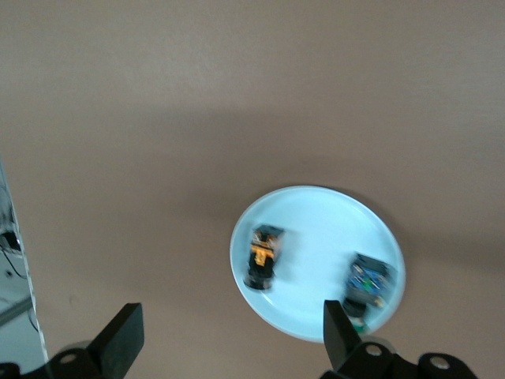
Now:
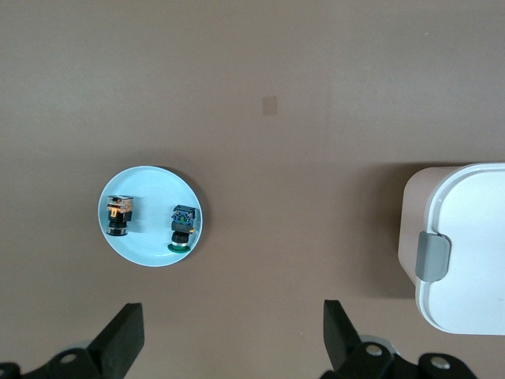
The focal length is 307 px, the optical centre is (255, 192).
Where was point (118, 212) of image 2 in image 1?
[269, 258]
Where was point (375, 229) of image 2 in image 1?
out of view
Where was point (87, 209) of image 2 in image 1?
[214, 235]
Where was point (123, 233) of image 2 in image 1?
[266, 285]
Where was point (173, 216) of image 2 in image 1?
[351, 274]
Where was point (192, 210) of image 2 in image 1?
[386, 269]
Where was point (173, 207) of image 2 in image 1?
[351, 256]
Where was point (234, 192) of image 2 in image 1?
[472, 248]
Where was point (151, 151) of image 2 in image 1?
[326, 161]
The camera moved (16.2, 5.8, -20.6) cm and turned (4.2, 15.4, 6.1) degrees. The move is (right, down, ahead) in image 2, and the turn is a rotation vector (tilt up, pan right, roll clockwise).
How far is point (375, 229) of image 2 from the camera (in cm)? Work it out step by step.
Same point in image 1: out of view, so can't triangulate
Estimated depth ≈ 53.6 cm
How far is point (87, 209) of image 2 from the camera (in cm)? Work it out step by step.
Same point in image 1: (214, 235)
Lens distortion: small
Without the rotation = (214, 235) rotated by (-4.2, -15.4, -6.1) degrees = (130, 272)
Disparity in y = 272 - 209 = 63 px
Pixels from centre = 272 - 192 = 80 px
Depth = (focal length · move down - pixels from centre · move ahead) / disparity = (307 · 5.8 - 80 · (-20.6)) / 63 = (1780.6 - (-1648)) / 63 = 3428.6 / 63 = 54.4 cm
